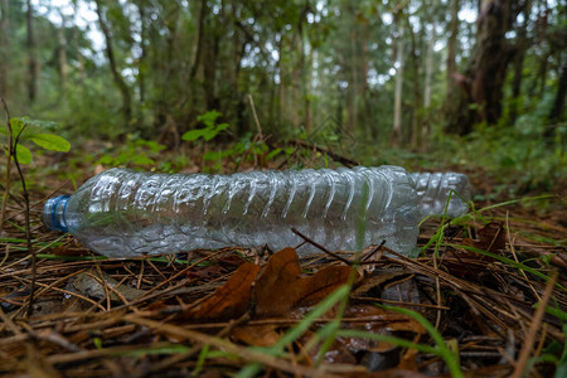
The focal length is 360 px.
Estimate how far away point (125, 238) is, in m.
0.31
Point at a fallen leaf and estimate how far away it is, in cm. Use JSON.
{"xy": [292, 285], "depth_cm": 20.2}
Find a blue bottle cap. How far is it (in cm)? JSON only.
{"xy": [56, 213], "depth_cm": 29.0}
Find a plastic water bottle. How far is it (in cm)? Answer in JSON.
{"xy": [240, 212], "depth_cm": 33.4}
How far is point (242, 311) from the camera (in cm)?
19.0
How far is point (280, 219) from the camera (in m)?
0.33
